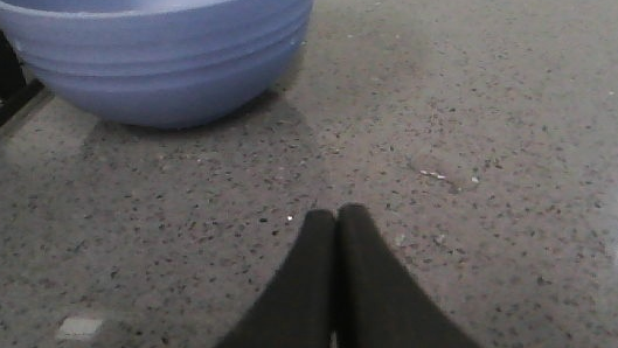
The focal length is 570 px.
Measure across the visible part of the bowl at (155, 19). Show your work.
Actual size ≈ 12.4 cm
Edge pixels: (0, 25), (307, 25)
Apparent size = 307 - 0 = 307 px
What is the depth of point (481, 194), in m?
0.228
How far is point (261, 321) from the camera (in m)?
0.074
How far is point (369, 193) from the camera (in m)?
0.230
